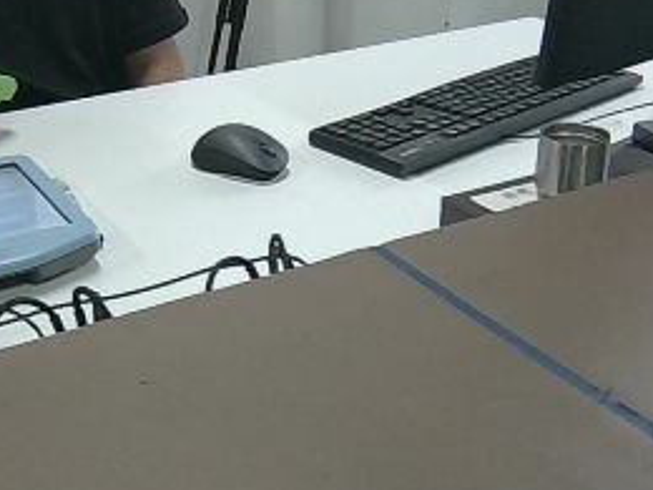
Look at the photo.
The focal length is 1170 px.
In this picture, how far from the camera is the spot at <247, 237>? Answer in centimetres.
Depth: 107 cm.
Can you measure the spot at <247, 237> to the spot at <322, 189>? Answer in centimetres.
Just about 13 cm.
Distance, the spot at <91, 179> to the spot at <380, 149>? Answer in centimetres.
They're about 30 cm apart.
